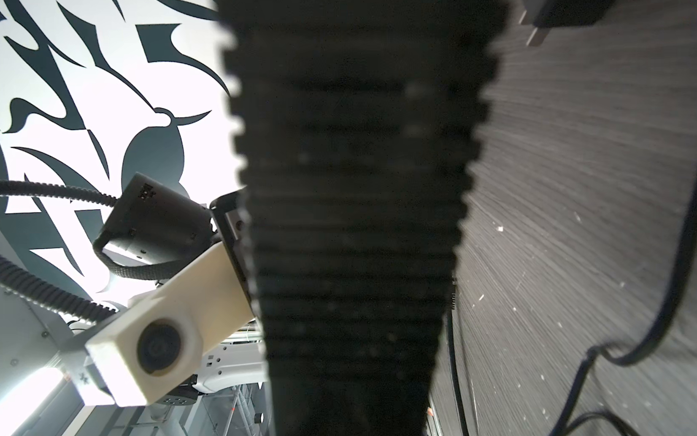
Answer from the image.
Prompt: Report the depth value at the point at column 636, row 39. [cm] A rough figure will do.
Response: Somewhere near 10 cm.

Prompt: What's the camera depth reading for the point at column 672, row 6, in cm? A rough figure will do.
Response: Depth: 9 cm.

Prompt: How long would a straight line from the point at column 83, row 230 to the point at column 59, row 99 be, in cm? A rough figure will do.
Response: The distance is about 29 cm.

